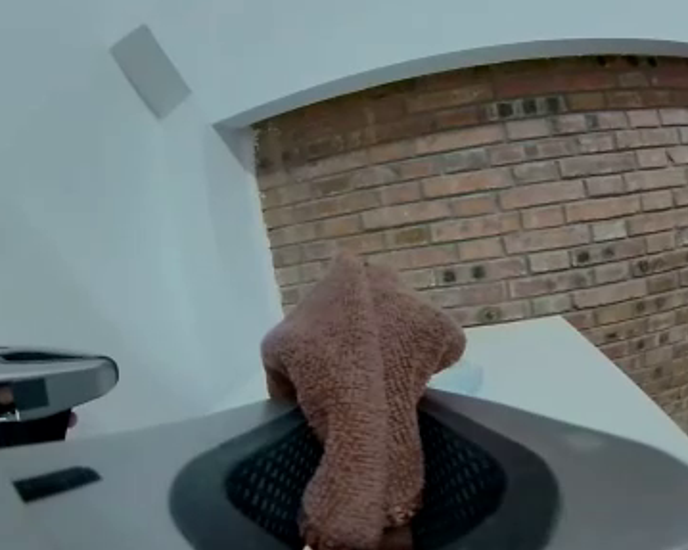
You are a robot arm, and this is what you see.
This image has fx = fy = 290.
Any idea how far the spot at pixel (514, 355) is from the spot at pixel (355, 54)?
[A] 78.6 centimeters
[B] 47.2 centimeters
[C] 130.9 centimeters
[A] 78.6 centimeters
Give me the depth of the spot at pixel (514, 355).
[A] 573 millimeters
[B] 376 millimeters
[A] 573 millimeters
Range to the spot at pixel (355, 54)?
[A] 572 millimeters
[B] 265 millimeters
[A] 572 millimeters
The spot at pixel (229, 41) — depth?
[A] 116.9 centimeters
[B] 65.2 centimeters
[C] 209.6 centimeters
[B] 65.2 centimeters
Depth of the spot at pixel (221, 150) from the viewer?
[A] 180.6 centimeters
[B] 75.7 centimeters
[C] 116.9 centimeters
[B] 75.7 centimeters
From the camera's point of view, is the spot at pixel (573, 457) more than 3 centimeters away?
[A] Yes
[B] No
[A] Yes
